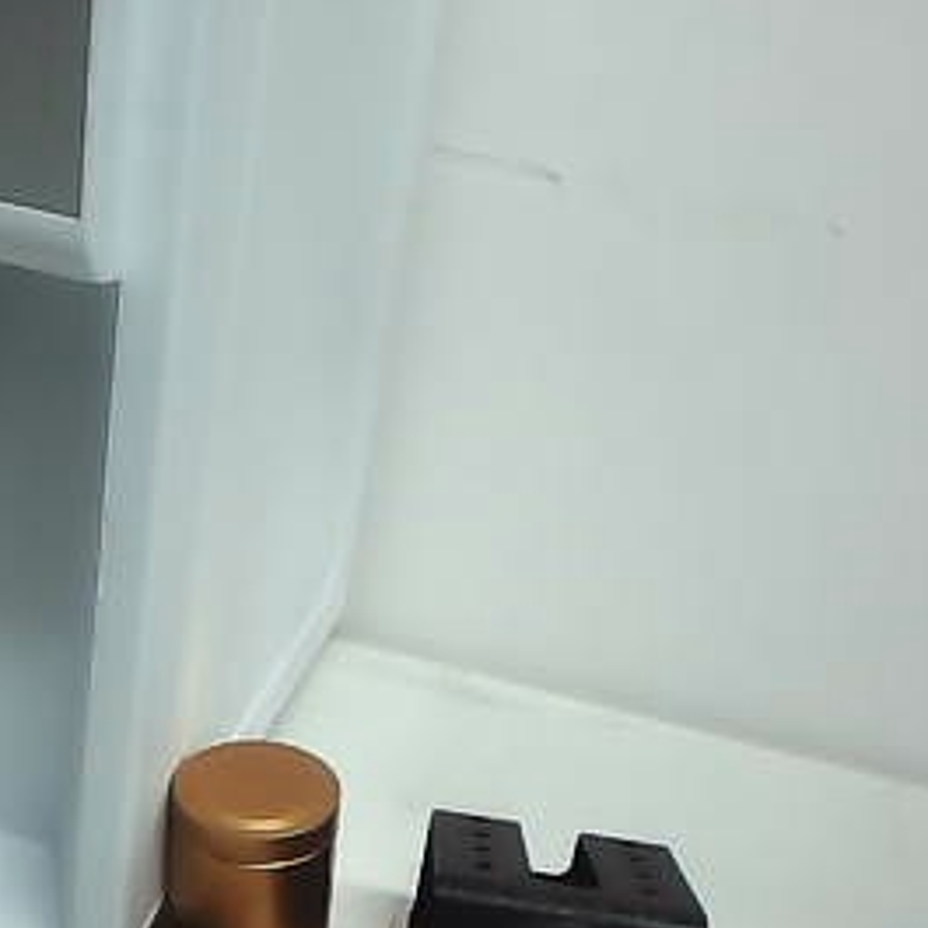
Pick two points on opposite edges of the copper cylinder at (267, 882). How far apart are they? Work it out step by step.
Real size ≈ 4.3 cm
Opposite edges: (169, 882), (330, 882)
Apparent size = 330 − 169 = 161 px
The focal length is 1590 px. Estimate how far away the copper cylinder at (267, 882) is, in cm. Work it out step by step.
Depth = focal length × real size / apparent size = 1590 × 4.3 / 161 = 42.5 cm
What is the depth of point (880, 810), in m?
0.59
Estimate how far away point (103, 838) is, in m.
0.40
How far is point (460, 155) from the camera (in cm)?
55.9
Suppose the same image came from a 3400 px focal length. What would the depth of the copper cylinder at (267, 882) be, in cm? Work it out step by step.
Depth = focal length × real size / apparent size = 3400 × 4.3 / 161 = 90.8 cm
